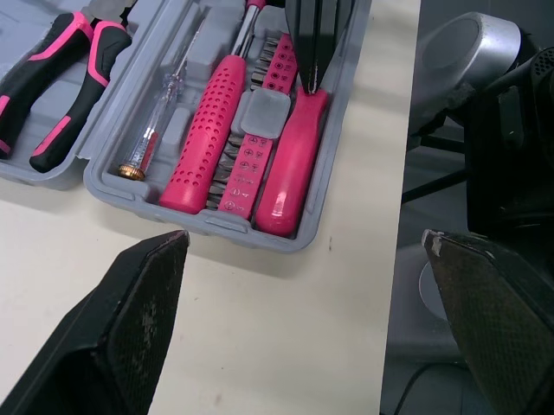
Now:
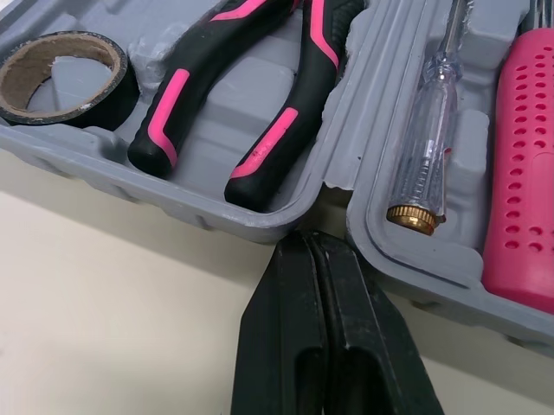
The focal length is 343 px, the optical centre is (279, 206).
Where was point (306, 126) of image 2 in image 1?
[76, 126]
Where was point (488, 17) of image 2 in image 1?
[200, 49]
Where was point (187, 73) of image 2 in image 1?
[8, 98]
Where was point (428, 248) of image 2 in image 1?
[123, 184]
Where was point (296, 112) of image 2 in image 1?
[69, 118]
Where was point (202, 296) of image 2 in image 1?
[29, 218]
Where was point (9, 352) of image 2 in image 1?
out of view
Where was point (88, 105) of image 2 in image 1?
out of view
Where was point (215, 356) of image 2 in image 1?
[35, 246]
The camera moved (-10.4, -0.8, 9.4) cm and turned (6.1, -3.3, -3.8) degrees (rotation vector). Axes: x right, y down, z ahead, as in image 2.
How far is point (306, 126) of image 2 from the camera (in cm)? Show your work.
In image 1: (76, 126)
Lens distortion: small
Corrected for the turn = (76, 126) rotated by (-6.1, 3.3, 3.8) degrees = (110, 154)
Disparity in x = 110 - 306 = -196 px
Pixels from centre = 110 - 279 = -169 px
Depth = (focal length * move right - pixels from centre * move ahead) / disparity = (343 * (-10.4) - (-169) * 9.4) / (-196) = (-3567.2 - (-1588.6)) / (-196) = -1978.6 / (-196) = 10.1 cm
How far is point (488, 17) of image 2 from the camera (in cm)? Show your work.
In image 1: (200, 49)
Lens distortion: small
Corrected for the turn = (200, 49) rotated by (-6.1, 3.3, 3.8) degrees = (232, 89)
Disparity in x = 232 - 488 = -256 px
Pixels from centre = 232 - 279 = -47 px
Depth = (focal length * move right - pixels from centre * move ahead) / disparity = (343 * (-10.4) - (-47) * 9.4) / (-256) = (-3567.2 - (-441.8)) / (-256) = -3125.4 / (-256) = 12.2 cm
